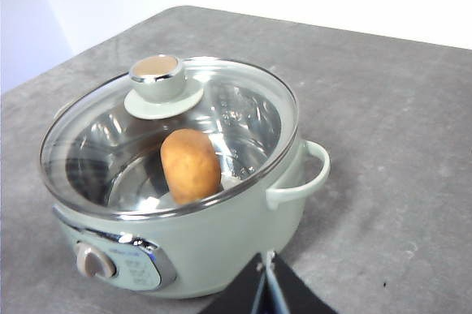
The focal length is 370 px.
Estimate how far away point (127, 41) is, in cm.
83.7
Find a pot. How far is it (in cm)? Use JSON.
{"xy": [134, 240], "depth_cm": 27.7}
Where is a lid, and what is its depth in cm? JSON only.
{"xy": [100, 156], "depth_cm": 38.0}
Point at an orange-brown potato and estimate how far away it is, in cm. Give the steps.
Location: (188, 157)
Opposite edges: (164, 172), (215, 155)
Span in pixels = sqrt((215 - 164)^2 + (172 - 155)^2) = 54 px
Real span ≈ 5.3 cm
Depth = focal length * real span / span in pixels = 370 * 5.3 / 54 = 36.3 cm
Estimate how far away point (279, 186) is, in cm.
30.1
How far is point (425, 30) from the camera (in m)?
0.679
